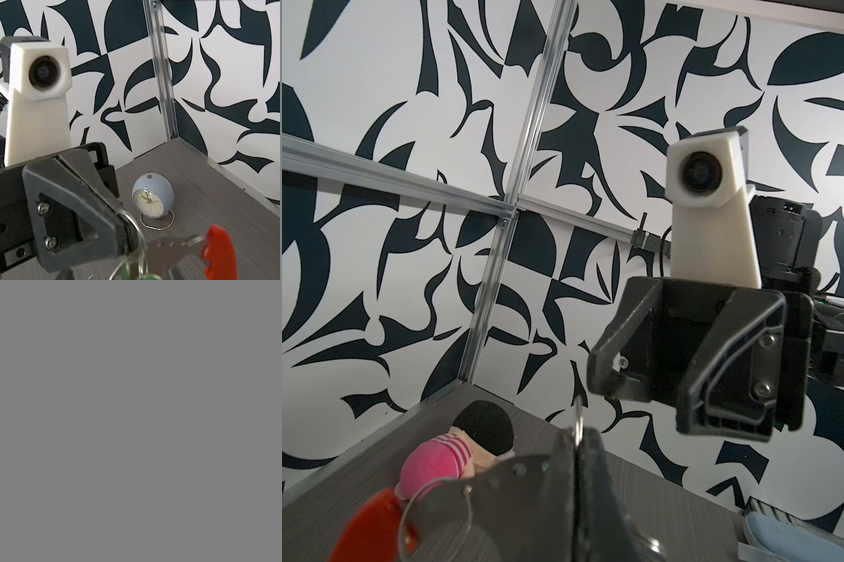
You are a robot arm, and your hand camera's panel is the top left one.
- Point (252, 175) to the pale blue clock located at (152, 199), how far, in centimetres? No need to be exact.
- 25 cm.
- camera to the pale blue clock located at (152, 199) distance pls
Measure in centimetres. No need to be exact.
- 55 cm.
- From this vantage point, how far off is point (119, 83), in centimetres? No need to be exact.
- 74 cm.
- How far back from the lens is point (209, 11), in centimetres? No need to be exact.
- 54 cm.
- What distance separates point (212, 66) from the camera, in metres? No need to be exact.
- 0.60 m.
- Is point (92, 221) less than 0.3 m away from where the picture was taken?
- Yes.
